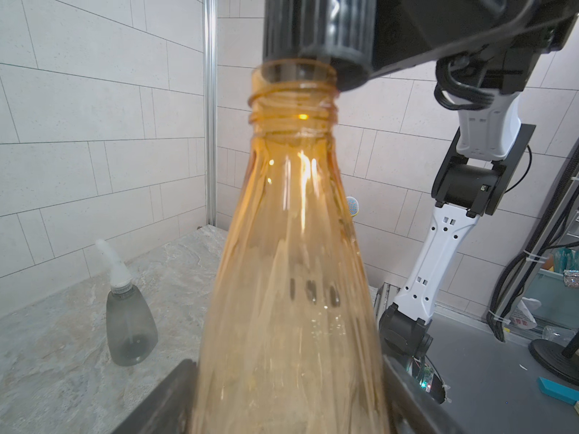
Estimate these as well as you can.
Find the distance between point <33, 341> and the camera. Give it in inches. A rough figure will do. 18 inches
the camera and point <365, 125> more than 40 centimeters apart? yep
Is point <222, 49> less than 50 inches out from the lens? yep
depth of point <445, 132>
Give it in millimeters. 618 millimeters
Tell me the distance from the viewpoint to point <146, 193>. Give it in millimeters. 735 millimeters
